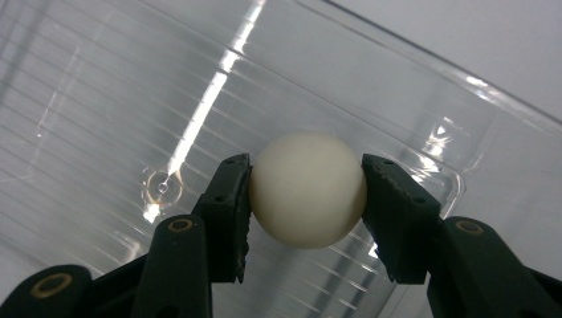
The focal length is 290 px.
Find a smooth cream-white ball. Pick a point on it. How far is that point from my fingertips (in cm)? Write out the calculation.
Where the fingertips would meet: at (307, 175), depth ≈ 11.2 cm
Smooth cream-white ball: at (306, 190), depth ≈ 7.6 cm
Ahead = object depth − fingertip depth = 7.6 − 11.2 = -3.6 cm
Right of the fingertips ≈ -0.4 cm
Down from the fingertips ≈ 0.2 cm
Distance = √(ahead² + right² + down²) = √((-3.6)² + (-0.4)² + 0.2²) = 3.6 cm
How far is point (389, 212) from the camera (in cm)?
7.0
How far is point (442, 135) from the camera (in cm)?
13.7
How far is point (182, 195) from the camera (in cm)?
14.8
